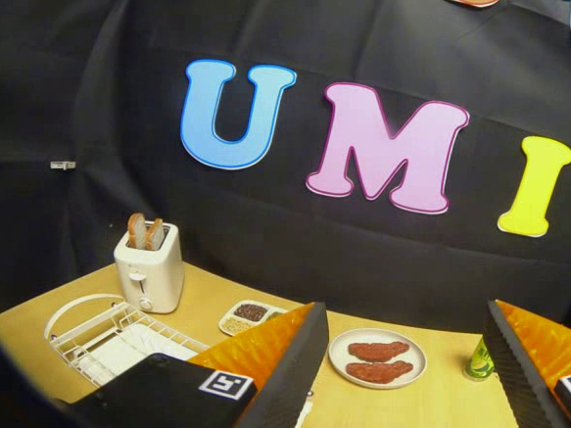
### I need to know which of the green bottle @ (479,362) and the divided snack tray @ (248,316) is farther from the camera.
divided snack tray

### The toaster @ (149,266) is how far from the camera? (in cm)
62.7

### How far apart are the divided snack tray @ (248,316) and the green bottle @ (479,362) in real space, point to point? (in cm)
49.6

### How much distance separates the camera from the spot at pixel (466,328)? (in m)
0.770

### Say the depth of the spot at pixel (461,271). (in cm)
73.3

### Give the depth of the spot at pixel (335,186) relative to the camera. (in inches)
30.3

